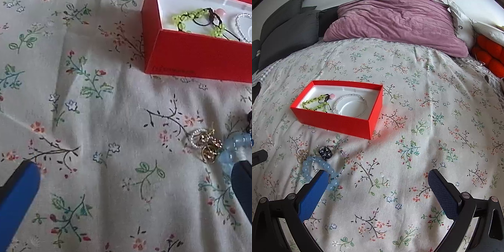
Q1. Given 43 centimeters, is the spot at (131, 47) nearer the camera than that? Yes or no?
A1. Yes.

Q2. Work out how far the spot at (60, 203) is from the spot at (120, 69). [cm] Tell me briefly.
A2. roughly 12.3 centimeters

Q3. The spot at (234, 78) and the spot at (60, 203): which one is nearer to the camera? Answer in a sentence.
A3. The spot at (60, 203) is closer.

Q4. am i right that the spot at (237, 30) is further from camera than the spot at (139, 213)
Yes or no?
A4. Yes.

